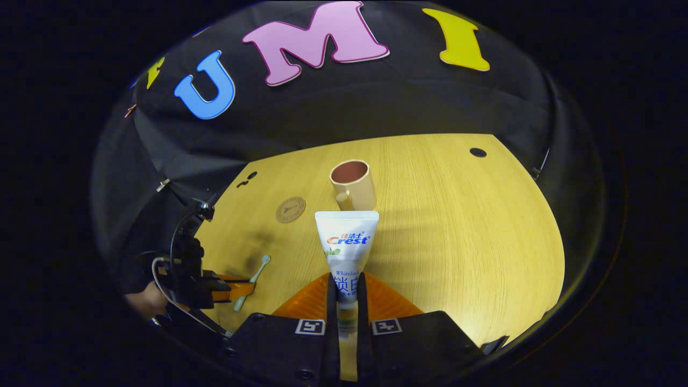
Input: The spot at (314, 253) — depth? I need it in m.
Output: 0.324 metres
Input: In this image, which is closer: the spot at (325, 135) or the spot at (320, 187)?
Output: The spot at (320, 187)
Input: Check whether the spot at (222, 138) lies at a greater depth than the spot at (357, 91).
Output: Yes
Input: I'd like to know the distance between the spot at (357, 91) and the spot at (222, 138). I need it in m.
Output: 0.608 metres
